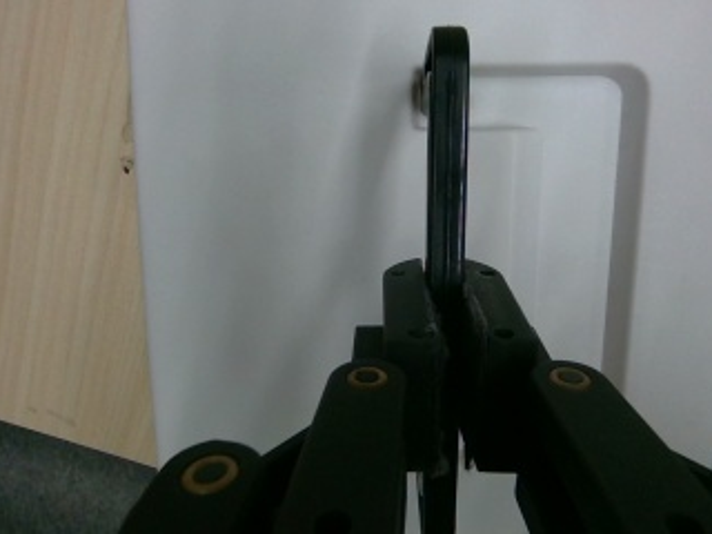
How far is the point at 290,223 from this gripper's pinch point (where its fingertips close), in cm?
4.7

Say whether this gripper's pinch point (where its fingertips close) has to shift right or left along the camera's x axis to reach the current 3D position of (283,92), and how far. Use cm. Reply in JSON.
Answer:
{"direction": "left", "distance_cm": 3.7}

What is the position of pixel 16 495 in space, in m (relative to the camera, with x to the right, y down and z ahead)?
(-0.798, 0.539, 1.198)

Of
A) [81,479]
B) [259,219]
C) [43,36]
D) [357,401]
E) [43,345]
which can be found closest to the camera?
[357,401]

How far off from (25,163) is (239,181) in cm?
10.9

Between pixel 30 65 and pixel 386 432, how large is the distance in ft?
0.631

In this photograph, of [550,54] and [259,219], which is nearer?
[550,54]

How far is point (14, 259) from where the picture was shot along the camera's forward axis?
0.198 m

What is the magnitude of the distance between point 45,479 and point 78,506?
0.324ft

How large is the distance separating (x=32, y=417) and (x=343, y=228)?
172 mm

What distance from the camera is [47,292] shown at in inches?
7.82

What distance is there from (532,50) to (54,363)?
0.691 ft

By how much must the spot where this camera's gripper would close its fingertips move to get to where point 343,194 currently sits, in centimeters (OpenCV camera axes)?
(-2.3, -2.6, 1.8)

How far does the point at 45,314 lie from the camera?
201 mm

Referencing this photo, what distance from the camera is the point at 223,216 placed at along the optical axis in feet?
0.443

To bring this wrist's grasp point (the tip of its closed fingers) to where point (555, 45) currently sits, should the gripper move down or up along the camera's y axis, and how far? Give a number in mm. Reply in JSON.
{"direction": "up", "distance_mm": 60}

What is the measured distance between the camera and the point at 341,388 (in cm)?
7.0

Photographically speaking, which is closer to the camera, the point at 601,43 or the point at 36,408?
the point at 601,43

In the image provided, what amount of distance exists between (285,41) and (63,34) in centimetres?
10.7

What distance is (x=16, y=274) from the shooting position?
0.199 m

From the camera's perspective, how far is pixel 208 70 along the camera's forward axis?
0.397ft

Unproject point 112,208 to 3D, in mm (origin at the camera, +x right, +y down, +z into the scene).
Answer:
(-90, -22, 187)

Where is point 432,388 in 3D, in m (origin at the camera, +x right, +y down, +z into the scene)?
(0.012, 0.019, 0.076)

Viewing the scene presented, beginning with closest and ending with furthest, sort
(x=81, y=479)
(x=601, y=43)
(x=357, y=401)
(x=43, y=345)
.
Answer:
(x=357, y=401) → (x=601, y=43) → (x=43, y=345) → (x=81, y=479)

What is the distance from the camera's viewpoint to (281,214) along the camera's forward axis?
13.3cm

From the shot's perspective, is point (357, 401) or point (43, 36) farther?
point (43, 36)

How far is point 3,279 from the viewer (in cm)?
20.0
